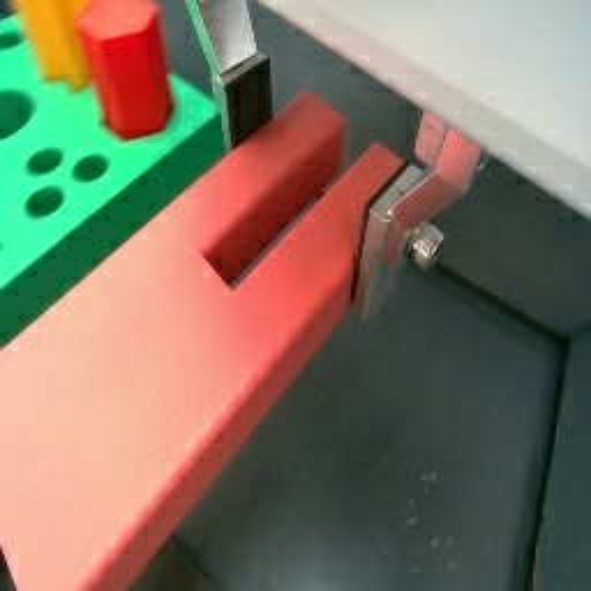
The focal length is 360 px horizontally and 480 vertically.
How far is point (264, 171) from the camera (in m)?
0.14
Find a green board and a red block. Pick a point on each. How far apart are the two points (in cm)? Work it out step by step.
Green board: pixel (72, 192), depth ≈ 22.0 cm
Red block: pixel (123, 47), depth ≈ 21.4 cm
Offset in the image plane ≈ 7.3 cm
Depth offset = 22.0 − 21.4 = 0.6 cm
Distance = √(offset in the image plane² + depth offset²) = √(7.3² + 0.6²) = 7.3 cm
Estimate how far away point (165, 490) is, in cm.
9.5
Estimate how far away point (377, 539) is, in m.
0.18
